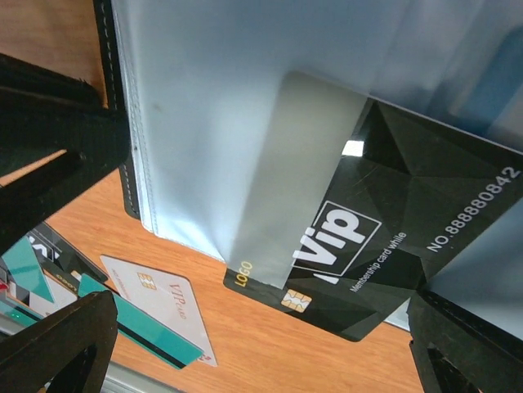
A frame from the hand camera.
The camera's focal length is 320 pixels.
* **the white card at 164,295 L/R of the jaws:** Left.
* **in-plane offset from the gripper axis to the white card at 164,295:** 0.050 meters to the left and 0.046 meters down.
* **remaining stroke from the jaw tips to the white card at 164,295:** 0.054 meters.
